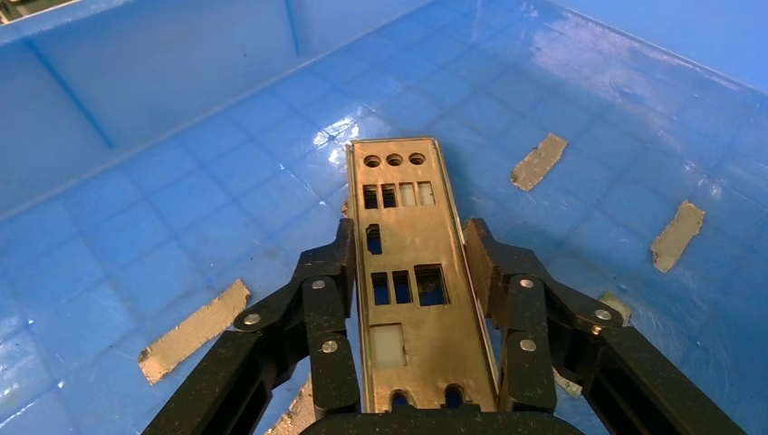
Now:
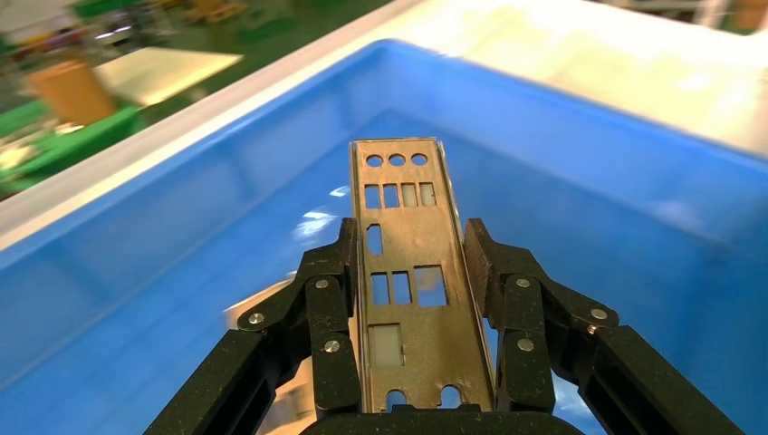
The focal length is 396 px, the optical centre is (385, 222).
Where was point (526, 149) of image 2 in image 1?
[681, 22]
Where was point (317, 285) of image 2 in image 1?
on the gripper
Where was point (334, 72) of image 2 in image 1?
out of view
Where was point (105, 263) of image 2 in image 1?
[113, 93]
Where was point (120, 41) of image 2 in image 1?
out of view
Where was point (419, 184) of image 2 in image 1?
moved
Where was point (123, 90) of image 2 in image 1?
out of view
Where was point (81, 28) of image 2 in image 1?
out of view
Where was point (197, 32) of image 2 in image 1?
out of view
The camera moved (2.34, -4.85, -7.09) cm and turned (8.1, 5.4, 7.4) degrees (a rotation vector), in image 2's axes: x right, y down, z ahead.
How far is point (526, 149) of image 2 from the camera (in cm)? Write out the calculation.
Match in image 1: (681, 22)
Lens distortion: small
Without the rotation = (681, 22) rotated by (-8.1, -5.4, -7.4) degrees = (590, 68)
Parallax in y = 68 - 149 = -81 px
Pixels from centre = 68 - 222 = -154 px
Depth = (focal length · move down - pixels from centre · move ahead) / parallax = (396 · (-4.85) - (-154) · (-7.09)) / (-81) = (-1920.6 - 1091.86) / (-81) = -3012.46 / (-81) = 37.2 cm
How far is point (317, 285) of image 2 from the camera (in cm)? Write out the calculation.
Match in image 1: it moves with the camera, so can't triangulate
Estimated depth ≈ 11.7 cm
